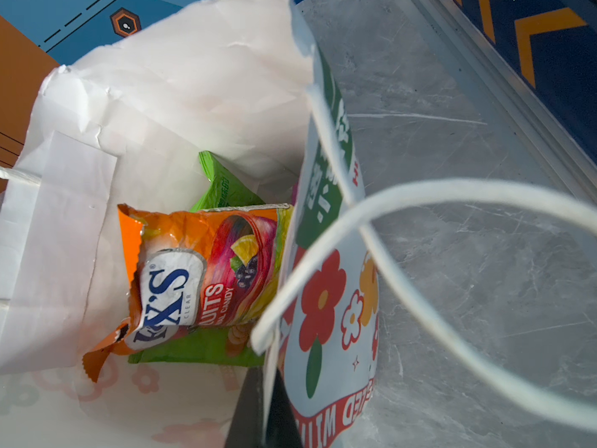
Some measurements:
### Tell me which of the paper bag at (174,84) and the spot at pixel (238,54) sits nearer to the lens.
Between the paper bag at (174,84) and the spot at pixel (238,54), the one that comes first in depth is the spot at pixel (238,54).

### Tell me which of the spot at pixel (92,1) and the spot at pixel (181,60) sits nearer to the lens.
Between the spot at pixel (92,1) and the spot at pixel (181,60), the one that comes first in depth is the spot at pixel (181,60).

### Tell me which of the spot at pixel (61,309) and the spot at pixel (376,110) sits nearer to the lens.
Between the spot at pixel (61,309) and the spot at pixel (376,110), the one that comes first in depth is the spot at pixel (61,309).

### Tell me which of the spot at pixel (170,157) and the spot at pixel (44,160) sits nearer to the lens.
Between the spot at pixel (170,157) and the spot at pixel (44,160), the one that comes first in depth is the spot at pixel (44,160).

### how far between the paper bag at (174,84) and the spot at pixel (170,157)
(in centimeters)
Taking depth into account, the paper bag at (174,84) and the spot at pixel (170,157) are 6.8cm apart.

